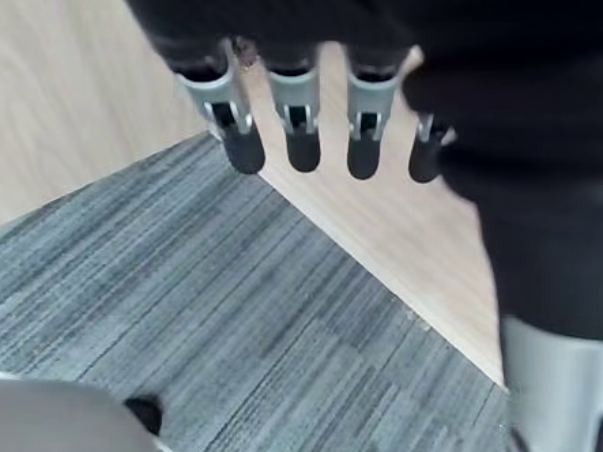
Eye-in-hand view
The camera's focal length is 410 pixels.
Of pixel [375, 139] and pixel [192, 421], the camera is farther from pixel [192, 421].
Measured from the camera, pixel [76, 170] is 50.2 cm away.
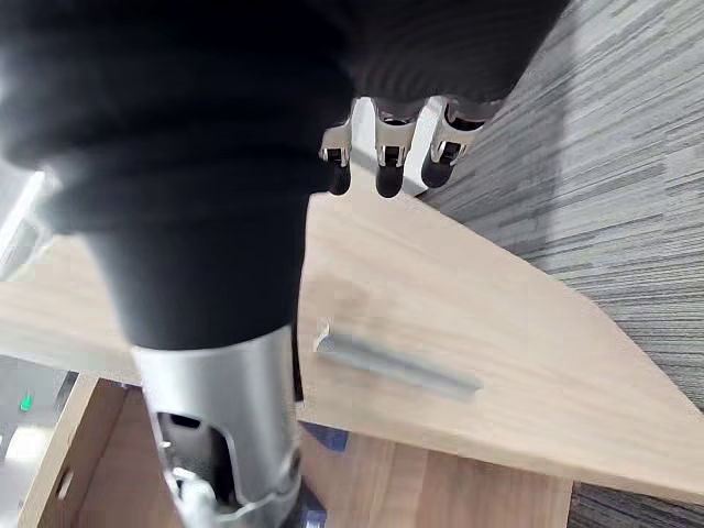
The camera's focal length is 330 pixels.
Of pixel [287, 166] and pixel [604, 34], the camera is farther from pixel [604, 34].
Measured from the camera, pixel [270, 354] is 6.2 cm away.
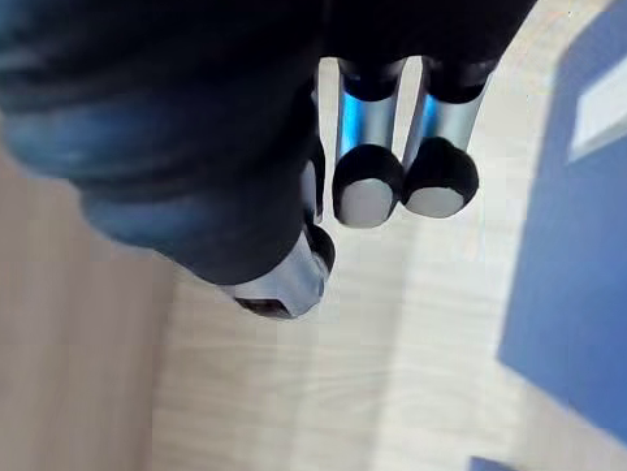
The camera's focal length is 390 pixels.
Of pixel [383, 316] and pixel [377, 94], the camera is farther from pixel [383, 316].
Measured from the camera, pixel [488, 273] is 38.5 cm away.
